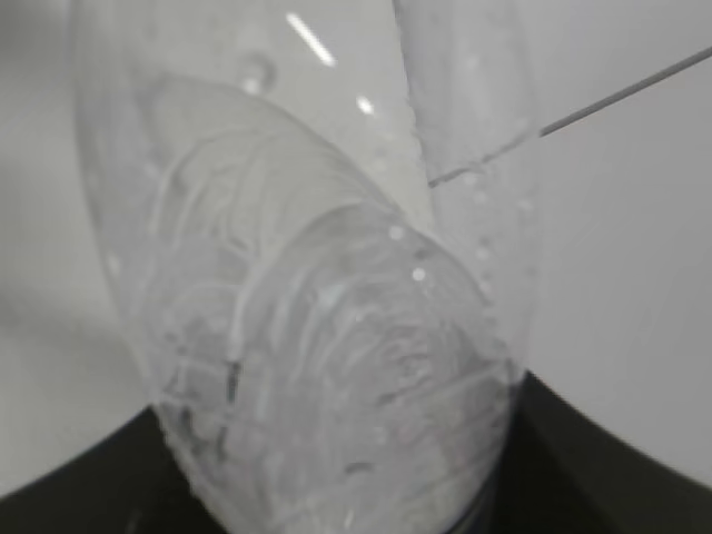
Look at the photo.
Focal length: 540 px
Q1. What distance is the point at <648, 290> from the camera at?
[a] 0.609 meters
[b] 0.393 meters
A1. b

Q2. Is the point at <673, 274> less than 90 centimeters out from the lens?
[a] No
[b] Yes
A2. b

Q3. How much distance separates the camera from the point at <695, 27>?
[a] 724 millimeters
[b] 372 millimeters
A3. b

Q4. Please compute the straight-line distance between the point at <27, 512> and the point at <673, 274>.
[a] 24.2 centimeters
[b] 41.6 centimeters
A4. b

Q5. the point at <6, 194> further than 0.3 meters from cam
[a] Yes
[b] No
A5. b

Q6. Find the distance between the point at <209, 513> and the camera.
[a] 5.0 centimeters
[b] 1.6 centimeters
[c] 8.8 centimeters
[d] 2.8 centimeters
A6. c

